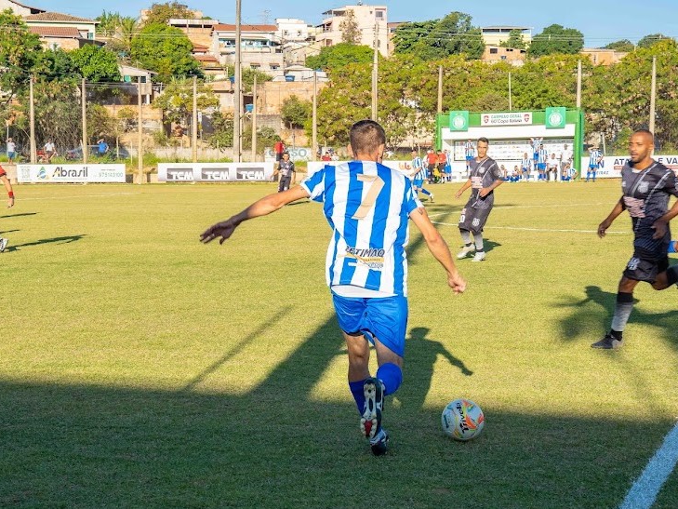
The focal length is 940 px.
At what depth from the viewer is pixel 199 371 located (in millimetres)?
7828

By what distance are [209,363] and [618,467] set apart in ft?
12.8

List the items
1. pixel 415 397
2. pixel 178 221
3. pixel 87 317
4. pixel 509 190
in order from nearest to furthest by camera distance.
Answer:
pixel 415 397 → pixel 87 317 → pixel 178 221 → pixel 509 190

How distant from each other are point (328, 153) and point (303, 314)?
45547mm

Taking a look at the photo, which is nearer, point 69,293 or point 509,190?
point 69,293

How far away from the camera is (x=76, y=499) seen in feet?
16.0

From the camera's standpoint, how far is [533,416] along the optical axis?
6.41 meters

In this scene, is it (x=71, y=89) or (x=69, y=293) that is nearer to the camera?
(x=69, y=293)

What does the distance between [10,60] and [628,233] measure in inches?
2394

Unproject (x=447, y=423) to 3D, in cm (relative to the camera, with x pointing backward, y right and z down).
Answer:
(-587, 68, 106)

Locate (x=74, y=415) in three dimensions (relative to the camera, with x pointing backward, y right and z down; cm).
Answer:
(-651, -183, 111)

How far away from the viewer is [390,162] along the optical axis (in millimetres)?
52304

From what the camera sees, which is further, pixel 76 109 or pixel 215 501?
pixel 76 109

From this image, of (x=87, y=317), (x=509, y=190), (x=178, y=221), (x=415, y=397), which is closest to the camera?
(x=415, y=397)

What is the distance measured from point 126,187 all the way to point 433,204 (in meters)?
20.4

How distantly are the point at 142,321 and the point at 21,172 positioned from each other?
43.7 meters

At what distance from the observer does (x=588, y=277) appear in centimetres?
1326

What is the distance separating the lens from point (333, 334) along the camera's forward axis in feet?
30.8

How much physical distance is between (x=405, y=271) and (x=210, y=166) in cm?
4434

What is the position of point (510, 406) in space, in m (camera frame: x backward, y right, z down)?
(-6.67, 1.22, 1.08)

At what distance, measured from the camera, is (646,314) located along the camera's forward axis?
10.3m

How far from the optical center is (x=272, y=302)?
11.4 meters

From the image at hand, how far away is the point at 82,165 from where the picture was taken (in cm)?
5073
